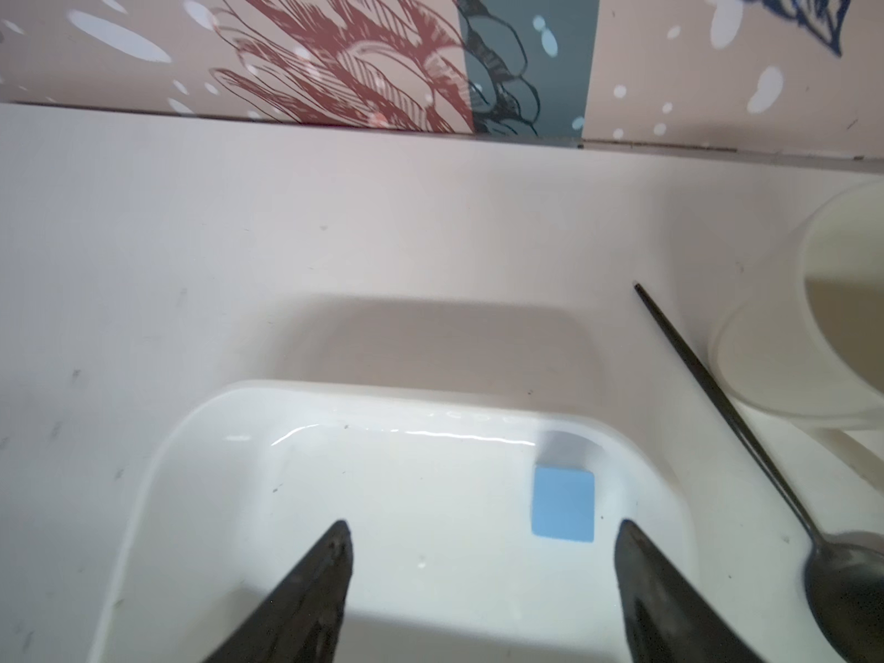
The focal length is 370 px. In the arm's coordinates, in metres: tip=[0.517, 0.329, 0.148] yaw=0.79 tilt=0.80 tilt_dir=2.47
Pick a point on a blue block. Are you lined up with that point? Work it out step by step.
Blue block: pixel (562, 493)
Spot straight below the gripper: (510, 500)
Error right in the picture ~ 0.027 m
Error up in the picture ~ 0.006 m
Picture right, in the arm's axes = (cos(yaw), sin(yaw)) = (cos(0.79), sin(0.79)) = (0.704, 0.710)
Picture up, in the arm's axes = (-sin(yaw), cos(yaw)) = (-0.710, 0.704)
Move = error right * picture right + error up * picture up = 0.027 * (0.704, 0.710) + 0.006 * (-0.710, 0.704) = (0.015, 0.023) m
Target = tip + move = (0.517, 0.329) + (0.015, 0.023) = (0.532, 0.352) m
Distance to move = sqrt(0.015**2 + 0.023**2) = 0.027 m
Lined up (within 0.02 m)? 0.027 >= 0.02, so no
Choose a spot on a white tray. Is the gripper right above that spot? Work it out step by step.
White tray: pixel (286, 457)
Spot straight below the gripper: (510, 500)
Error right in the picture ~ -0.139 m
Error up in the picture ~ 0.021 m
Picture right, in the arm's axes = (cos(yaw), sin(yaw)) = (cos(0.79), sin(0.79)) = (0.704, 0.710)
Picture up, in the arm's axes = (-sin(yaw), cos(yaw)) = (-0.710, 0.704)
Move = error right * picture right + error up * picture up = -0.139 * (0.704, 0.710) + 0.021 * (-0.710, 0.704) = (-0.113, -0.084) m
Target = tip + move = (0.517, 0.329) + (-0.113, -0.084) = (0.404, 0.245) m
Distance to move = sqrt((-0.113)**2 + (-0.084)**2) = 0.141 m
Lined up (within 0.02 m)? 0.141 >= 0.02, so no
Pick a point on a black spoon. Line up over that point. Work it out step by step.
Black spoon: pixel (883, 617)
Spot straight below the gripper: (510, 500)
Error right in the picture ~ 0.168 m
Error up in the picture ~ -0.042 m
Picture right, in the arm's axes = (cos(yaw), sin(yaw)) = (cos(0.79), sin(0.79)) = (0.704, 0.710)
Picture up, in the arm's axes = (-sin(yaw), cos(yaw)) = (-0.710, 0.704)
Move = error right * picture right + error up * picture up = 0.168 * (0.704, 0.710) + (-0.042) * (-0.710, 0.704) = (0.148, 0.090) m
Target = tip + move = (0.517, 0.329) + (0.148, 0.090) = (0.665, 0.419) m
Distance to move = sqrt(0.148**2 + 0.090**2) = 0.173 m
Lined up before the move (within 0.02 m)? 0.173 >= 0.02, so no
